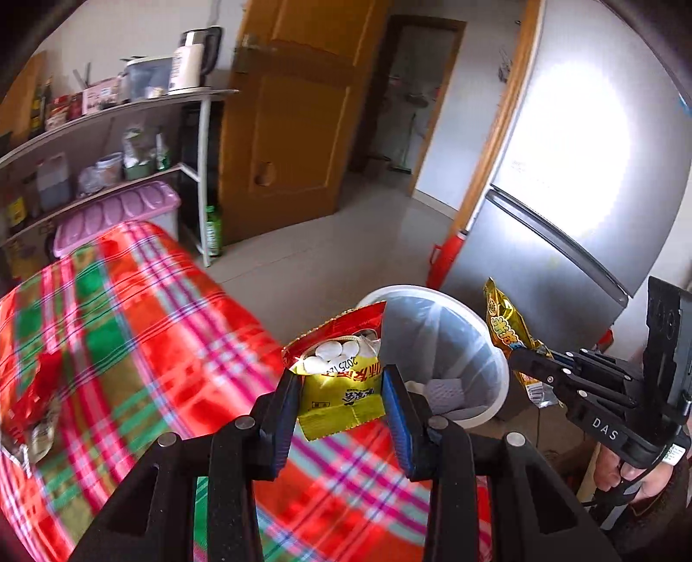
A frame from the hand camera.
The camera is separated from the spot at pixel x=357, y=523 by 121 millimeters.
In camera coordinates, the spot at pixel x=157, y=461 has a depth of 49 millimeters.
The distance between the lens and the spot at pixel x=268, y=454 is 64 millimeters.
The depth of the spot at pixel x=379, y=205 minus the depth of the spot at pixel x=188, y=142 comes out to 1176 millimeters.
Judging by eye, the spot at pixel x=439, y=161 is 2212 millimeters from the camera.
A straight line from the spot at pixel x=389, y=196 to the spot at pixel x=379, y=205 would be 320 millimeters long.
